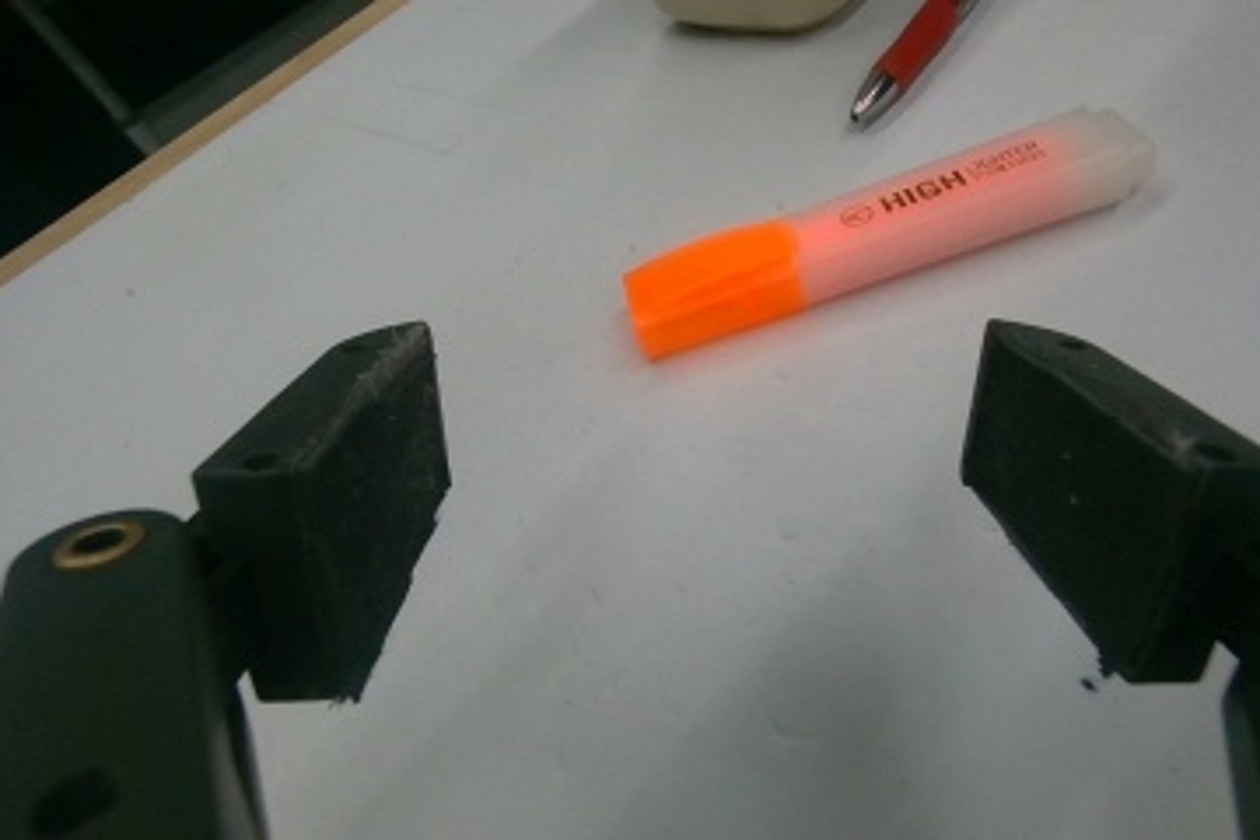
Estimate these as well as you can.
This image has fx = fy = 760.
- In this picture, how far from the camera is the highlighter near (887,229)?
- 17.0 cm
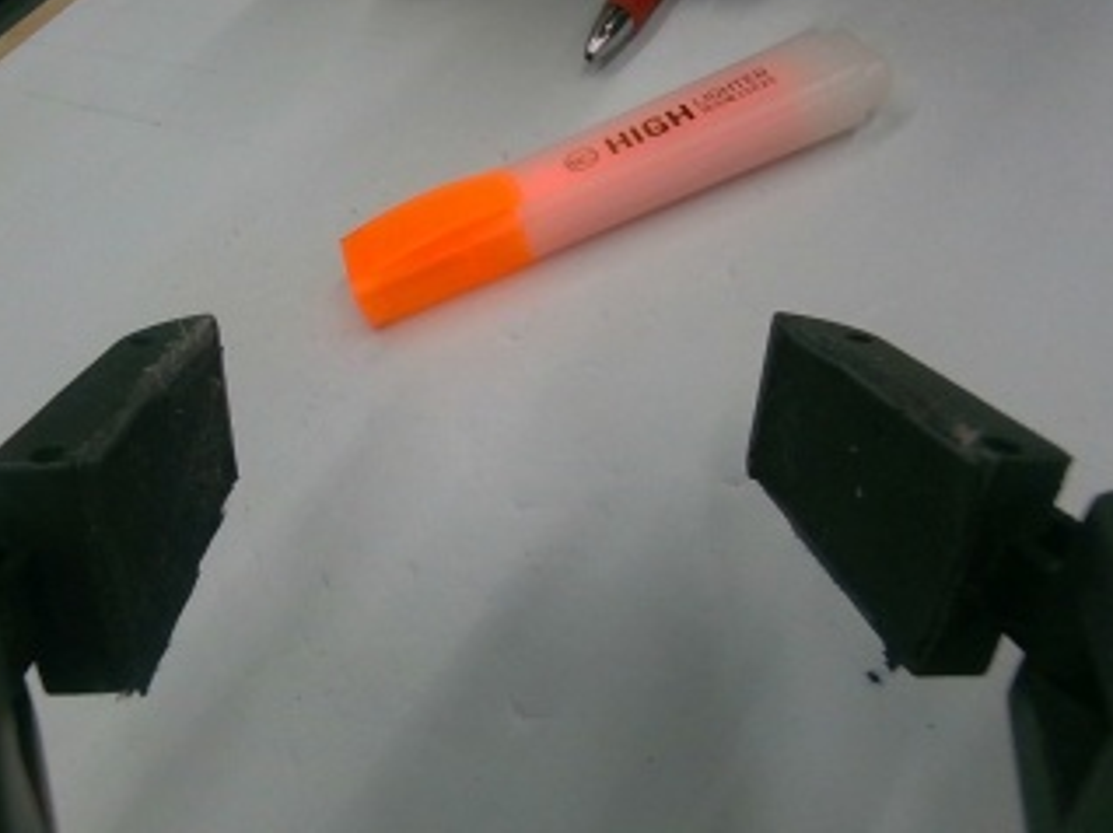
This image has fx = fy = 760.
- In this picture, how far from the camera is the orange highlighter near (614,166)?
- 16.1 cm
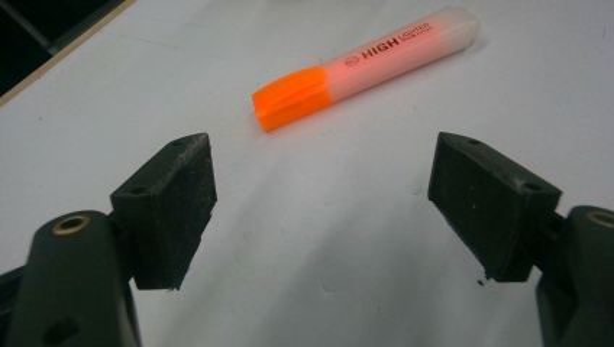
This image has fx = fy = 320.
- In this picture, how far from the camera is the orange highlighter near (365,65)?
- 15.9 cm
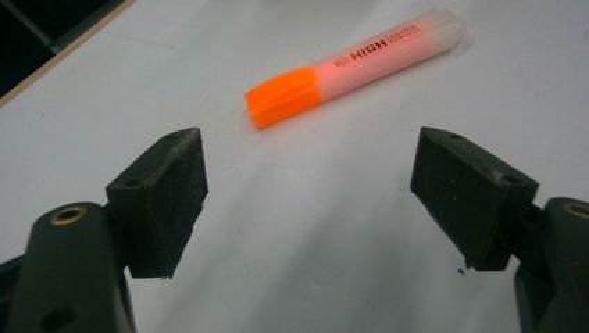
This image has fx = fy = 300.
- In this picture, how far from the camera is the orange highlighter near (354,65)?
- 15.9 cm
